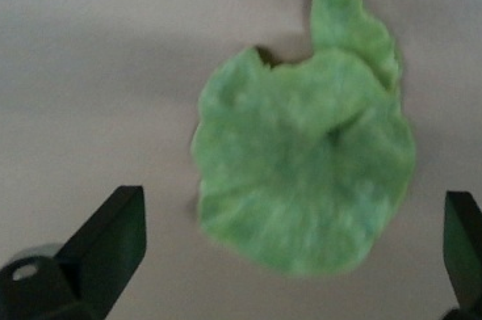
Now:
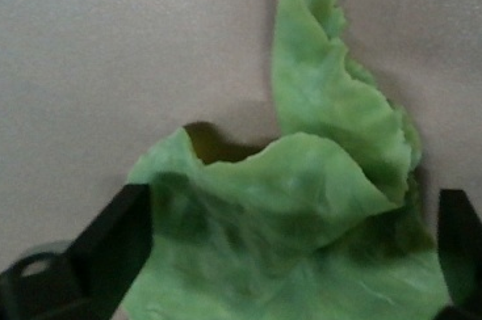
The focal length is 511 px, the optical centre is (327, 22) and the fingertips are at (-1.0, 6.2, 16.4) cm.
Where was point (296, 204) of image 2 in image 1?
[326, 94]
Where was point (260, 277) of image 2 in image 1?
[296, 146]
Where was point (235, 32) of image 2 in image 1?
out of view
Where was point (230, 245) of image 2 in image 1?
[277, 125]
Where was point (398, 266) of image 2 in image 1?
[386, 138]
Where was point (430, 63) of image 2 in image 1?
[411, 12]
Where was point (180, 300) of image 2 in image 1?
[240, 164]
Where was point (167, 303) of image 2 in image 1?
[230, 166]
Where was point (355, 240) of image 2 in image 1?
[362, 118]
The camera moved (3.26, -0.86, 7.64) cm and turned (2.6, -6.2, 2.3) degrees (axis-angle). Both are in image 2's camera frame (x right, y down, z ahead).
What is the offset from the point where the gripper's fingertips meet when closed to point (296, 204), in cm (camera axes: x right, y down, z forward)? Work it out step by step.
In image 1: (326, 94)
Lens distortion: small
Without the rotation = (326, 94) rotated by (-2.6, 6.2, -2.3) degrees = (385, 117)
Shift in x = 385 - 296 = 89 px
Pixels from centre = 385 - 327 = 58 px
Depth = (focal length · move right - pixels from centre · move ahead) / shift = (511 · 3.26 - 58 · 7.64) / 89 = (1665.86 - 443.12) / 89 = 1222.74 / 89 = 13.7 cm
Right of the camera = (x - centre x) · depth / focal length = (296 - 327) · 13.7 / 511 = -0.8 cm
Down from the camera = (y - centre y) · depth / focal length = (204 - 22) · 13.7 / 511 = 4.9 cm
From the fingertips = (right, down, depth) - fingertips = (-0.8, 4.9, 13.7) - (-1.0, 6.2, 16.4) = (0.2, -1.3, -2.7) cm
Between the fingers? maybe
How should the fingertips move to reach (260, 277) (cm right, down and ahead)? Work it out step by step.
In image 1: (296, 146)
Lens distortion: small
Without the rotation = (296, 146) rotated by (-2.6, 6.2, -2.3) degrees = (357, 171)
Shift in y = 171 - 277 = -106 px
Pixels from centre = 171 - 22 = 149 px
Depth = (focal length · move down - pixels from centre · move ahead) / shift = (511 · (-0.86) - 149 · 7.64) / (-106) = (-439.46 - 1138.36) / (-106) = -1577.82 / (-106) = 14.9 cm
Right of the camera = (x - centre x) · depth / focal length = (260 - 327) · 14.9 / 511 = -2.0 cm
Down from the camera = (y - centre y) · depth / focal length = (277 - 22) · 14.9 / 511 = 7.4 cm
From the fingertips = (right, down, depth) - fingertips = (-2.0, 7.4, 14.9) - (-1.0, 6.2, 16.4) = (-1.0, 1.2, -1.5) cm
Between the fingers? maybe
